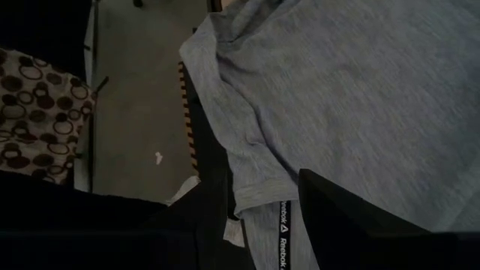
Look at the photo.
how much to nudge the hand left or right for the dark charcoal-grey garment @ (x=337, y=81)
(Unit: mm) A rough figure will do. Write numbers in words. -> right by seventy-one millimetres
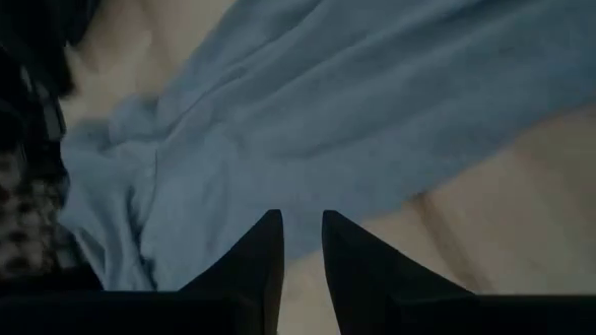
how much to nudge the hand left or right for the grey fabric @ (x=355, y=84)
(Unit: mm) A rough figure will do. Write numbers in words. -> right by thirty-nine millimetres
